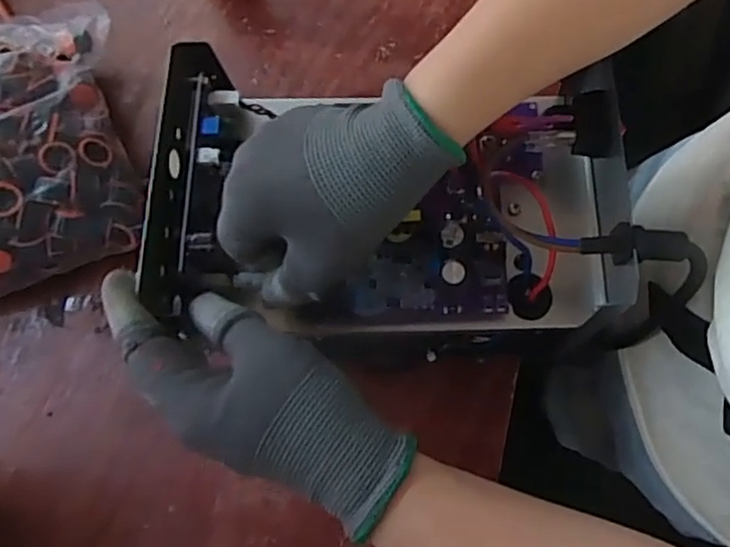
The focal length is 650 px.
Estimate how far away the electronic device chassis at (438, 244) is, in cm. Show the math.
Edges: (147, 184), (629, 219)
Actual size ≈ 26.2 cm
Apparent size = sqrt((629 - 147)^2 + (219 - 184)^2) = 483 px
Distance from the camera = focal length * actual size / apparent size = 650 * 26.2 / 483 = 35.3 cm
